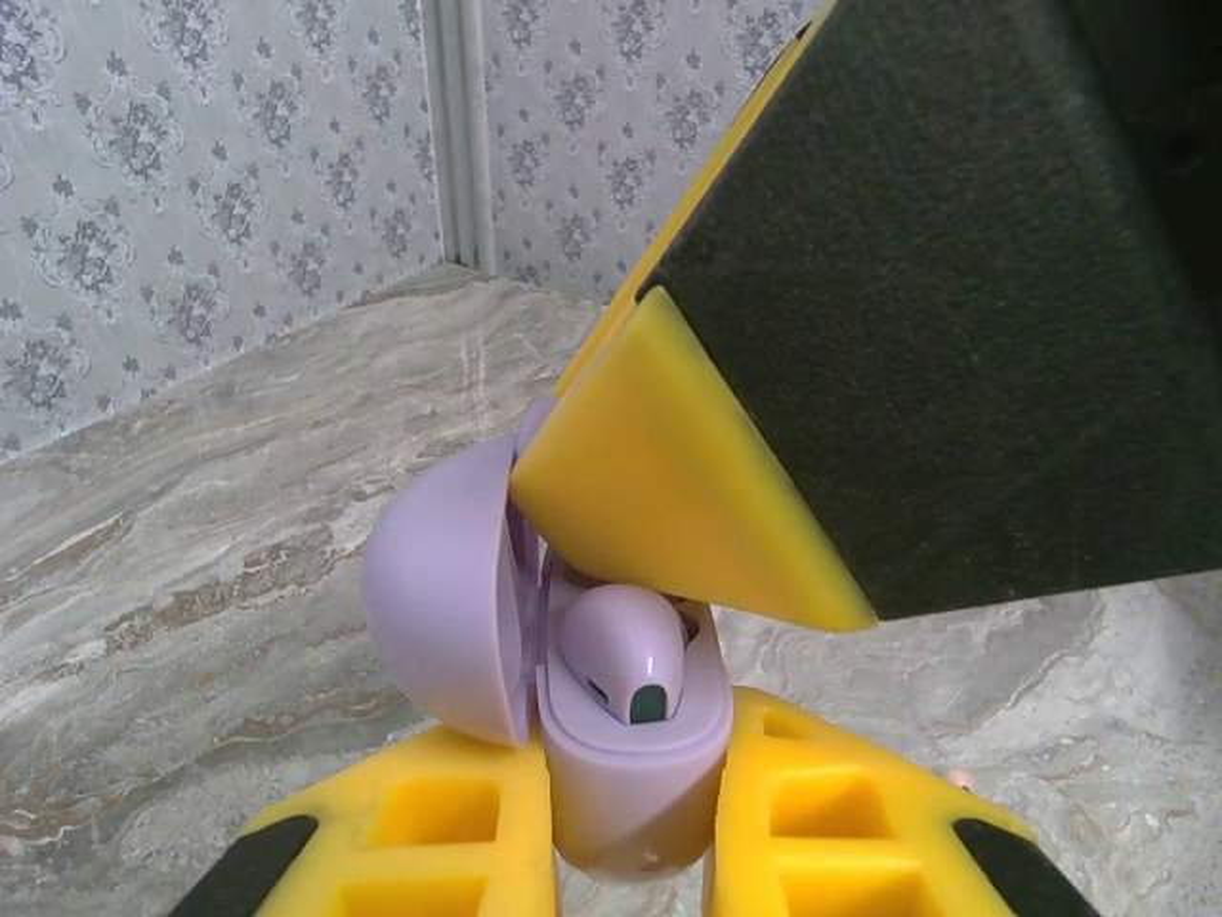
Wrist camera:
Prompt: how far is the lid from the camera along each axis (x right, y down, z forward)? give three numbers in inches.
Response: -0.5, 0.3, 2.5

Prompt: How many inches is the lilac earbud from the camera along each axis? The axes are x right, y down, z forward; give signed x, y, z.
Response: 0.1, 0.7, 2.8

